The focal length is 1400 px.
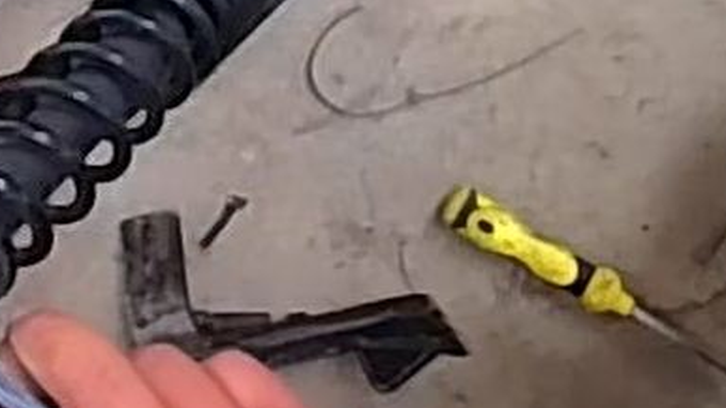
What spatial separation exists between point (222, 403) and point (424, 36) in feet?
1.56

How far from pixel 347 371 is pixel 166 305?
0.393ft

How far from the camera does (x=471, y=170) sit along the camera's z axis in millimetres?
867

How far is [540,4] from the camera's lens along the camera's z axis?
0.85 meters

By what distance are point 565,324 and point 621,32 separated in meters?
0.18

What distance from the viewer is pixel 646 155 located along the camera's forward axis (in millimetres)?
849

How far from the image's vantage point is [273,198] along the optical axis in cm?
89.8

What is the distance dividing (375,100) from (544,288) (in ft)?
0.52

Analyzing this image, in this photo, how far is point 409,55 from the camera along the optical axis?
86.4 cm

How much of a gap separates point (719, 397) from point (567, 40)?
244mm

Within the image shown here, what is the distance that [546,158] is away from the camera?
858mm

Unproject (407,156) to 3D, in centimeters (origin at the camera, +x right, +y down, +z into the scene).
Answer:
(2.8, -2.9, 87.4)

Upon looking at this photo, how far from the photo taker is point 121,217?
0.91 meters

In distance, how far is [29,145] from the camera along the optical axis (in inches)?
18.12

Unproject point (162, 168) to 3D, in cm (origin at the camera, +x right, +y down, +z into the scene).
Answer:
(-12.7, -2.3, 90.8)

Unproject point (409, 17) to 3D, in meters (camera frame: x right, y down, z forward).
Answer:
(0.028, -0.115, 0.862)

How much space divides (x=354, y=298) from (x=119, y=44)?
0.42 m

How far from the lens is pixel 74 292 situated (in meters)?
0.92
